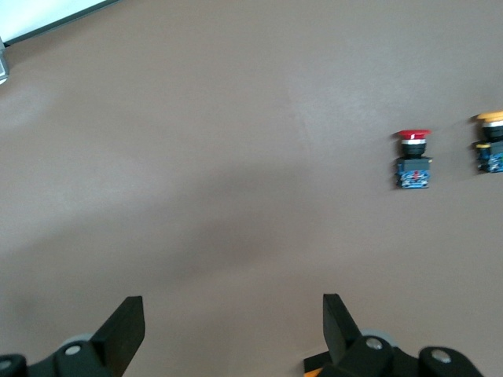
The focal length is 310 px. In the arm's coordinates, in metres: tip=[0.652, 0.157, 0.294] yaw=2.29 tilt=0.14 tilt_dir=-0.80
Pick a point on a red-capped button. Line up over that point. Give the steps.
Red-capped button: at (411, 159)
Going straight down, the gripper lands at: (272, 205)
Error right in the image ≈ 0.186 m
Error up in the image ≈ 0.068 m
Image right, in the arm's axes = (cos(yaw), sin(yaw)) = (cos(2.29), sin(2.29)) = (-0.659, 0.752)
Image up, in the arm's axes = (-sin(yaw), cos(yaw)) = (-0.752, -0.659)
Move = error right * image right + error up * image up = 0.186 * (-0.659, 0.752) + 0.068 * (-0.752, -0.659) = (-0.174, 0.095) m
New position = tip + move = (0.652, 0.157) + (-0.174, 0.095) = (0.478, 0.252) m
Length of the move = sqrt((-0.174)^2 + 0.095^2) = 0.198 m
Lined up before moving (within 0.02 m)? 0.198 >= 0.02, so no
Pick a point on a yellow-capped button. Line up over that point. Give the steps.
Yellow-capped button: at (489, 149)
Going straight down, the gripper lands at: (272, 205)
Error right in the image ≈ 0.280 m
Error up in the image ≈ 0.079 m
Image right, in the arm's axes = (cos(yaw), sin(yaw)) = (cos(2.29), sin(2.29)) = (-0.659, 0.752)
Image up, in the arm's axes = (-sin(yaw), cos(yaw)) = (-0.752, -0.659)
Move = error right * image right + error up * image up = 0.280 * (-0.659, 0.752) + 0.079 * (-0.752, -0.659) = (-0.244, 0.158) m
New position = tip + move = (0.652, 0.157) + (-0.244, 0.158) = (0.408, 0.315) m
Length of the move = sqrt((-0.244)^2 + 0.158^2) = 0.291 m
Lined up before moving (within 0.02 m)? 0.291 >= 0.02, so no
